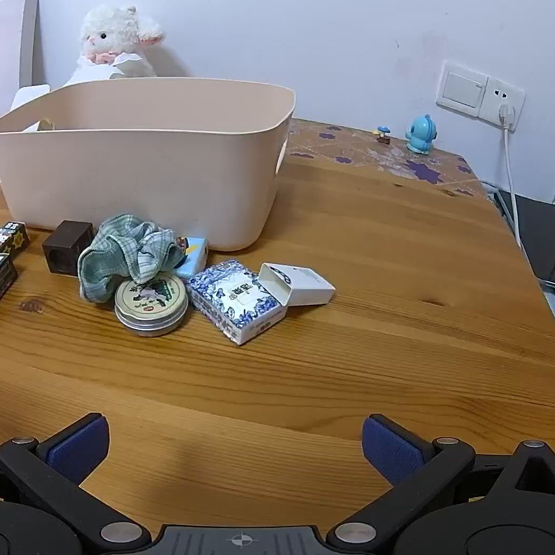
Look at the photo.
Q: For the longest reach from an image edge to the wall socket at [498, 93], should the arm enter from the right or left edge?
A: left
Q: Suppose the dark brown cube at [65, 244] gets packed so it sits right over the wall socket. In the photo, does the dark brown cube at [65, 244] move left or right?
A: right
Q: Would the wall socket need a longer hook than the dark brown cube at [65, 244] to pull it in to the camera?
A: yes
